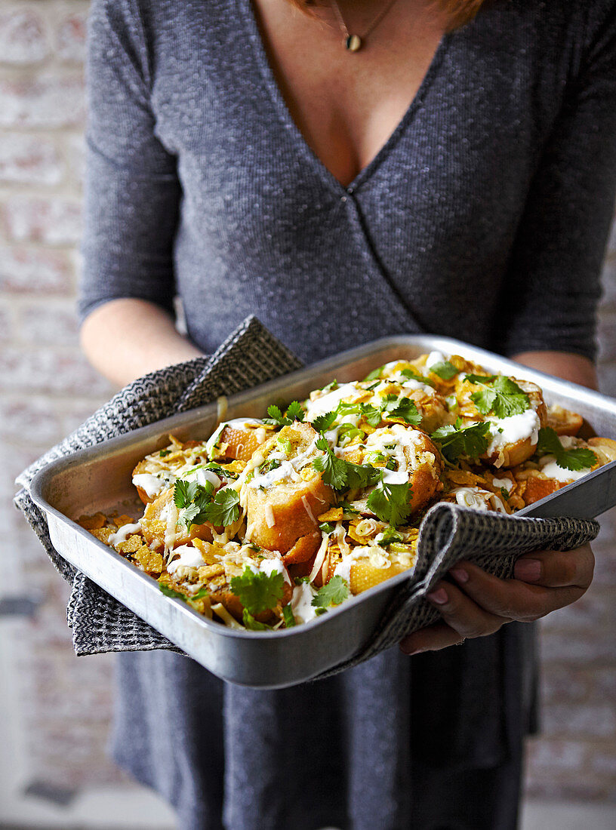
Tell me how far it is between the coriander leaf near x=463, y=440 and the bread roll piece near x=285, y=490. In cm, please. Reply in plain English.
That's roughly 13.3 centimeters.
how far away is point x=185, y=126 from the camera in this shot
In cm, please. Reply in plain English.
It's 96.9 centimeters away.
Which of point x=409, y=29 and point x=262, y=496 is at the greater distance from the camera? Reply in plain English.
I think point x=409, y=29.
